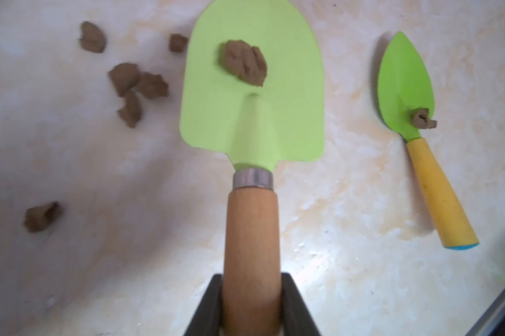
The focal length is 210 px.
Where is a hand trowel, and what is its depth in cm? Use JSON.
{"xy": [404, 87], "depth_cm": 23.7}
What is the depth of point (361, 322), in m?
0.196
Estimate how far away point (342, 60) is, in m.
0.237
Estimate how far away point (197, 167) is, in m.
0.194
